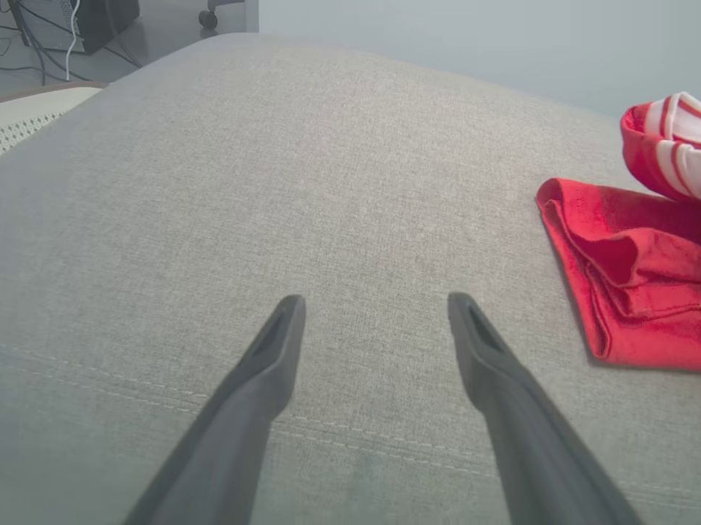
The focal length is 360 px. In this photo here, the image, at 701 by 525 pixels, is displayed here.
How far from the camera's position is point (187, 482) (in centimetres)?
5.6

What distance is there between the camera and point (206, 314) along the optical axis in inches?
6.98

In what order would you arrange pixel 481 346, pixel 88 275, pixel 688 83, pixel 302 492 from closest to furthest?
pixel 481 346 < pixel 302 492 < pixel 88 275 < pixel 688 83

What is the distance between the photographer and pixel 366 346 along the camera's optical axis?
0.175 meters

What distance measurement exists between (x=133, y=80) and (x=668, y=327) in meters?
0.444

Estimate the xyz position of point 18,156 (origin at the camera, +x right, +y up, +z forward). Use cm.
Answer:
(-21.6, 6.9, 24.5)

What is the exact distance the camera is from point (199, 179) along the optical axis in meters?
0.231

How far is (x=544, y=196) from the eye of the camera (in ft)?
0.800

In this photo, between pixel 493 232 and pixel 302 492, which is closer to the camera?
pixel 302 492

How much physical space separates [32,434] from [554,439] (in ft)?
0.644

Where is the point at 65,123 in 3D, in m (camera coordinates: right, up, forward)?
(-0.210, 0.103, 0.278)

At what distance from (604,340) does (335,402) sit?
0.145 m

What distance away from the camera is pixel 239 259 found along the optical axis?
0.195m

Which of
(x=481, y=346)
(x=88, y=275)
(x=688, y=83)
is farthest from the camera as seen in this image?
(x=688, y=83)

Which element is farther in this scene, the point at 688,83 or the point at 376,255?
the point at 688,83

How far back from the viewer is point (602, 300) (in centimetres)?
18.8

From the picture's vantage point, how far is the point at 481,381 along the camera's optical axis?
0.249 feet

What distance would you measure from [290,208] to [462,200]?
11.5 cm

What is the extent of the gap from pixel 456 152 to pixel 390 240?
0.392ft

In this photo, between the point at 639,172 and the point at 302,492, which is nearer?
the point at 302,492

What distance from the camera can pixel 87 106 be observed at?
0.984 feet

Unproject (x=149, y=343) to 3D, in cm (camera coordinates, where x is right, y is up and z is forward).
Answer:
(-9.2, -3.7, 16.9)

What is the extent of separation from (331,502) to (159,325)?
0.111 meters
